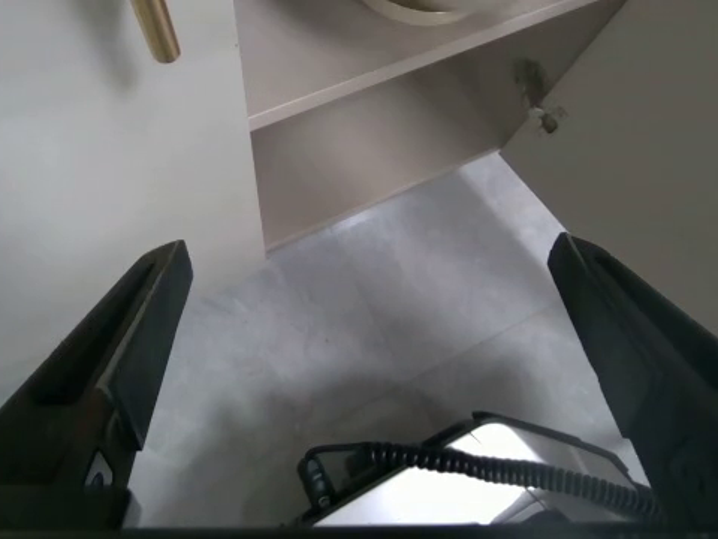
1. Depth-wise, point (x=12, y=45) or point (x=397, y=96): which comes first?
Point (x=12, y=45).
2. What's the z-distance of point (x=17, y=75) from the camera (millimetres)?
179 mm.
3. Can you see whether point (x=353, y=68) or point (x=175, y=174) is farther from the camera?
Point (x=353, y=68).
